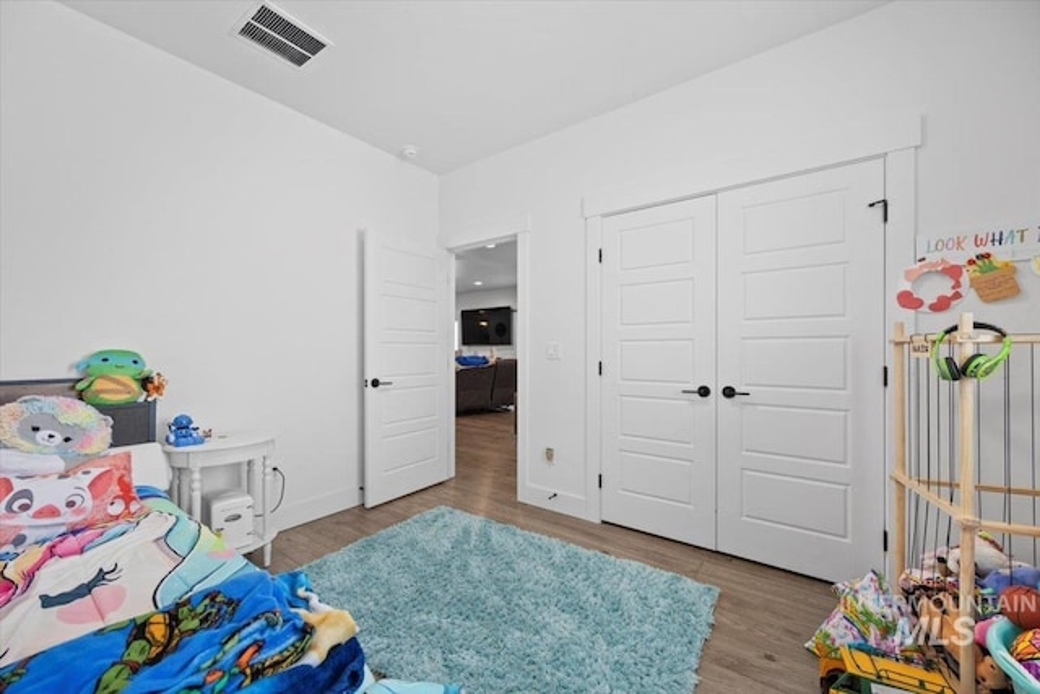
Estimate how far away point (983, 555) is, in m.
1.49
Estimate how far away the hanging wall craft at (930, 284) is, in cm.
164.0
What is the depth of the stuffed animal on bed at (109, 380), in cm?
205.5
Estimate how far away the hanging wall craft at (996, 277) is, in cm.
171.6
